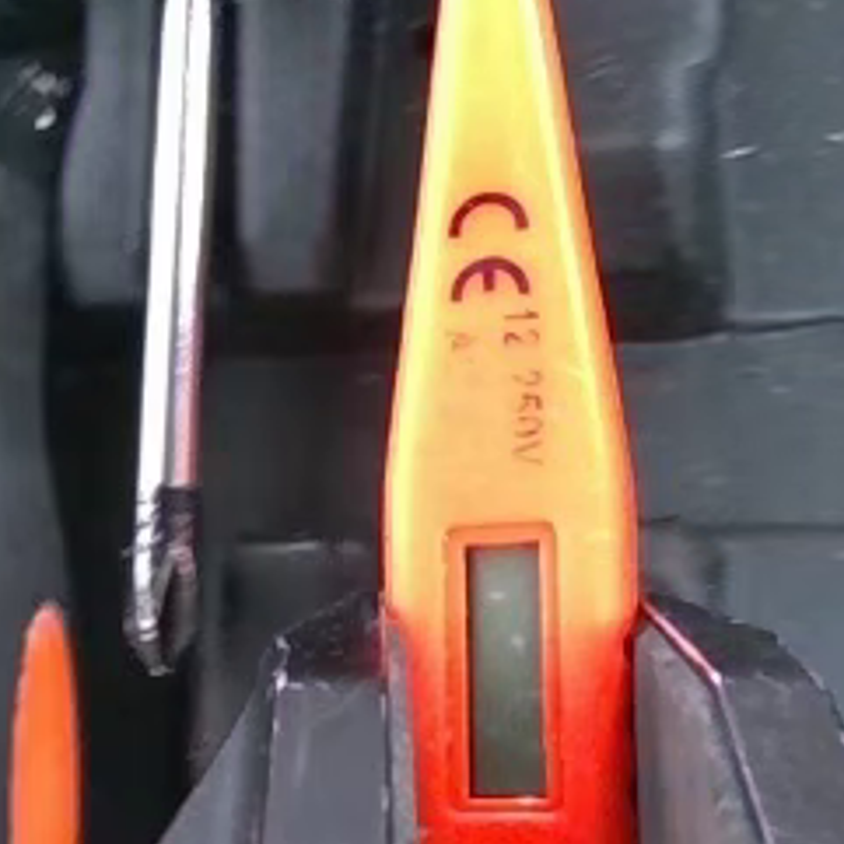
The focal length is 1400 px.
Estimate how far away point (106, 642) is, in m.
0.116
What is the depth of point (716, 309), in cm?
11.6
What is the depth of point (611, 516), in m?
0.092
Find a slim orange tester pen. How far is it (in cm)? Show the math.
Position in the image: (495, 425)
Endpoints: (383, 614), (638, 606)
Size in pixels = √((638 - 383)² + (614 - 606)²) = 255 px
Actual size ≈ 1.7 cm
Depth = focal length · actual size / size in pixels = 1400 · 1.7 / 255 = 9.3 cm
